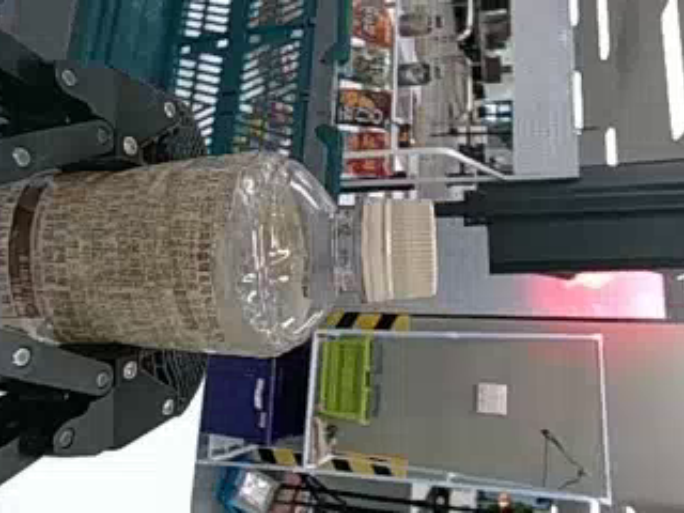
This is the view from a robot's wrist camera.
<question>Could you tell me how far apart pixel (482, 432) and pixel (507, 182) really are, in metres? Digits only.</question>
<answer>1.09</answer>
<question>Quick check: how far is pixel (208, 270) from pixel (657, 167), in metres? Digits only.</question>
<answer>1.56</answer>
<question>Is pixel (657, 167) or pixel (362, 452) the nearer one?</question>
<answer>pixel (657, 167)</answer>
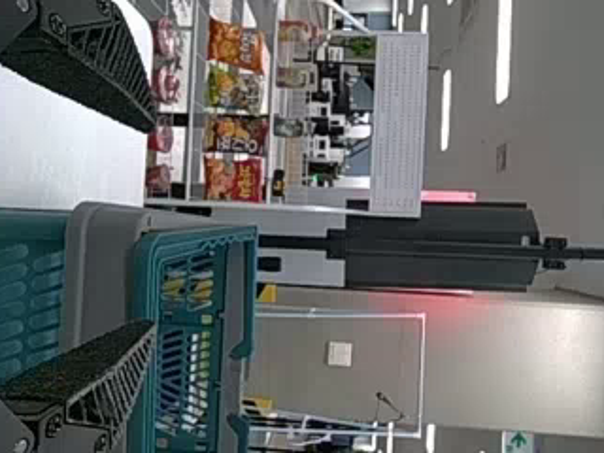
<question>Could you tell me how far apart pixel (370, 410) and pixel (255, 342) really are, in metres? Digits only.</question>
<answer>0.72</answer>
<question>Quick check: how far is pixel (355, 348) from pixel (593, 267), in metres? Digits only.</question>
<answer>1.52</answer>
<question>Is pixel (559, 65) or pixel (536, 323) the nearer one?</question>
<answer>pixel (536, 323)</answer>
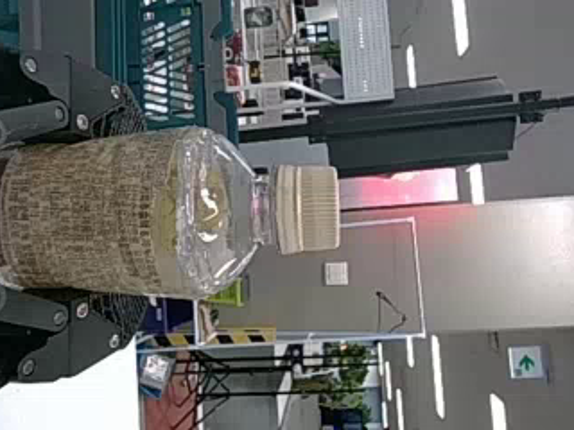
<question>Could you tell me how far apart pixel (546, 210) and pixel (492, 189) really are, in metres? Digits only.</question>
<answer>1.40</answer>
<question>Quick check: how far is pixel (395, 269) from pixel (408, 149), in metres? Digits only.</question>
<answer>0.83</answer>
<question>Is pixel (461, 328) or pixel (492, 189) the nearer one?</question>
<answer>pixel (461, 328)</answer>
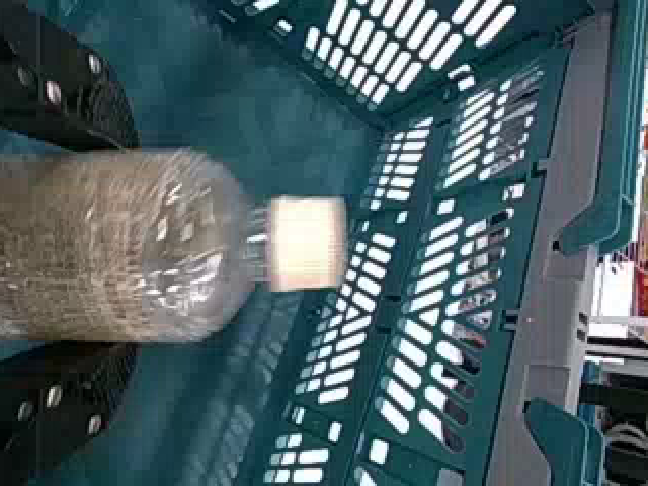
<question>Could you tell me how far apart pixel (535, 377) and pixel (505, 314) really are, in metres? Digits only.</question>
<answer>0.04</answer>
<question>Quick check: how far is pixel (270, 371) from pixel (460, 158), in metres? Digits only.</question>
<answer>0.23</answer>
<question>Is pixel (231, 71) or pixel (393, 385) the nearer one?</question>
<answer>pixel (393, 385)</answer>
